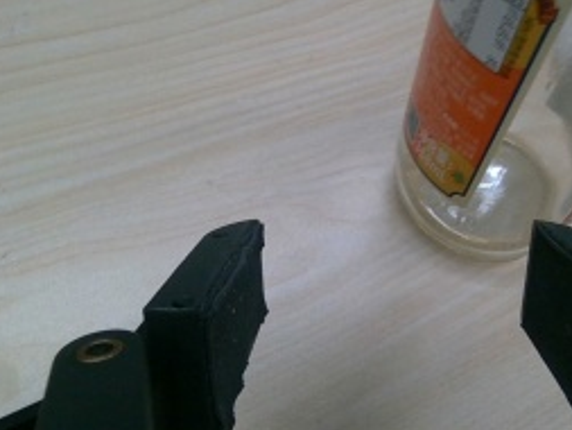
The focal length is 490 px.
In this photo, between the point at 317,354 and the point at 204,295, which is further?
the point at 317,354

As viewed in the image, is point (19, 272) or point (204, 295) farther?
point (19, 272)

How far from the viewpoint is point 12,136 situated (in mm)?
189

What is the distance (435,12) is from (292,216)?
0.080m

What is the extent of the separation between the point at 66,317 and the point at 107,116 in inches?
3.08

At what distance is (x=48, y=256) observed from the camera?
0.162 m

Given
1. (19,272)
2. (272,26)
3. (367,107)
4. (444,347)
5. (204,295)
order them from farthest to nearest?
(272,26) > (367,107) > (19,272) > (444,347) > (204,295)

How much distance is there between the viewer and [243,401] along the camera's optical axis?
0.443 feet

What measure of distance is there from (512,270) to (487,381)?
3.8cm

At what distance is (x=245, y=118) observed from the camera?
0.622ft

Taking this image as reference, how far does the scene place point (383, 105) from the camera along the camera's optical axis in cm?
19.1

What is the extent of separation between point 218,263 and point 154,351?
0.019 meters

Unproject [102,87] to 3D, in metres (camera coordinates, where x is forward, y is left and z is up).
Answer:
(0.201, 0.069, 0.049)

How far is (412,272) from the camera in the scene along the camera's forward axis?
15.2 cm

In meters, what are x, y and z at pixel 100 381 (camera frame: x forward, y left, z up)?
(0.064, 0.023, -0.021)

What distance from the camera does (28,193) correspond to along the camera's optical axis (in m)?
0.175

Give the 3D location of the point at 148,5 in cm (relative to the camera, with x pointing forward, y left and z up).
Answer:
(22.7, 5.9, 9.1)

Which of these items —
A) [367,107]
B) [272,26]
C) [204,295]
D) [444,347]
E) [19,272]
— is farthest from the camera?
[272,26]

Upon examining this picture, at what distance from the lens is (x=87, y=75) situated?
20.5cm

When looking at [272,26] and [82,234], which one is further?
[272,26]

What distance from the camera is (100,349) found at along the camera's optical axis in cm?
7.2

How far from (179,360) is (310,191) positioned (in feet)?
0.346
